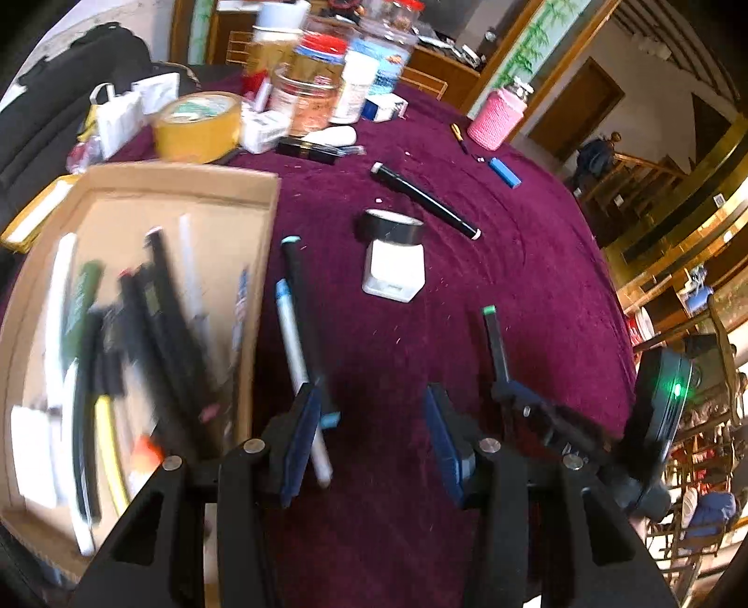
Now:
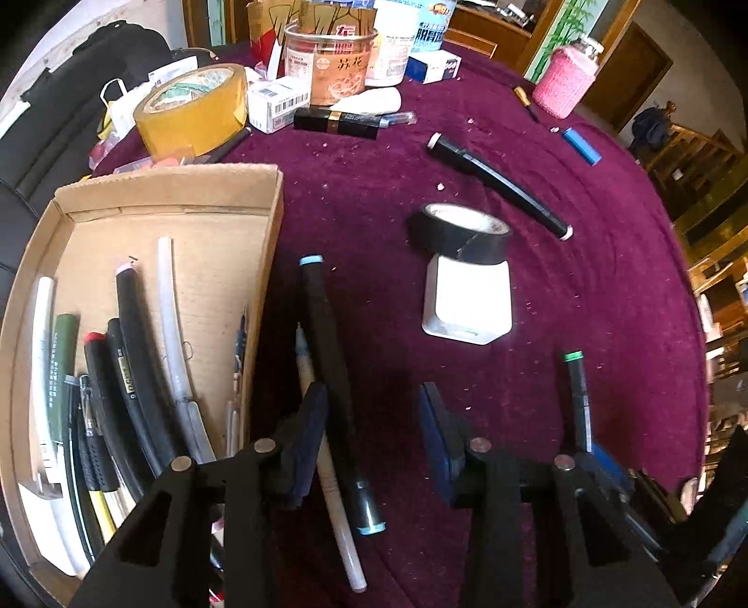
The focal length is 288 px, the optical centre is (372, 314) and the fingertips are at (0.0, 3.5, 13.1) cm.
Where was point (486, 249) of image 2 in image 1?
[406, 234]
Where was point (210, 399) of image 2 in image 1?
[217, 324]
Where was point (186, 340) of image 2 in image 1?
[199, 286]
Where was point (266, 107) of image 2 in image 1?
[257, 134]
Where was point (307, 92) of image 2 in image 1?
[288, 125]
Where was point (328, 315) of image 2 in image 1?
[301, 273]
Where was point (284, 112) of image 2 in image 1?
[270, 139]
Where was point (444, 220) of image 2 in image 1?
[379, 217]
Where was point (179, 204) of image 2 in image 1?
[196, 193]
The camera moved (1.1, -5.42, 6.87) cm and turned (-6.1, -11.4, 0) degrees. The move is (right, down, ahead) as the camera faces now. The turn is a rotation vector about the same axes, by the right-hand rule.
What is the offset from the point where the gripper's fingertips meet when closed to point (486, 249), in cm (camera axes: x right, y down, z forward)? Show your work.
Match in image 1: (406, 234)
Lens distortion: small
Corrected for the turn = (406, 234) rotated by (6.1, 11.4, 0) degrees = (469, 195)
Disparity in y = 195 − 249 = -54 px
Pixels from centre = 195 − 314 = -119 px
Depth = (focal length × move down − pixels from centre × move ahead) ÷ disparity = (288 × (-5.42) − (-119) × 6.87) ÷ (-54) = (-1560.96 − (-817.53)) ÷ (-54) = -743.43 ÷ (-54) = 13.8 cm
Right of the camera ≈ 5.8 cm
Down from the camera ≈ -3.3 cm
From the fingertips = (right, down, depth) − fingertips = (5.8, -3.3, 13.8) − (0.0, 3.5, 13.1) = (5.8, -6.8, 0.7) cm
Would closing now pinch that exact spot? no
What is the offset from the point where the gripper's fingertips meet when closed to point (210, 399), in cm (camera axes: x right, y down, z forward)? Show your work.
Match in image 1: (217, 324)
Lens distortion: too large to triangulate
Estimated depth ≈ 11.7 cm
Right of the camera ≈ -7.7 cm
Down from the camera ≈ 4.1 cm
From the fingertips = (right, down, depth) − fingertips = (-7.7, 4.1, 11.7) − (0.0, 3.5, 13.1) = (-7.7, 0.6, -1.4) cm
Would closing now pinch that exact spot? no
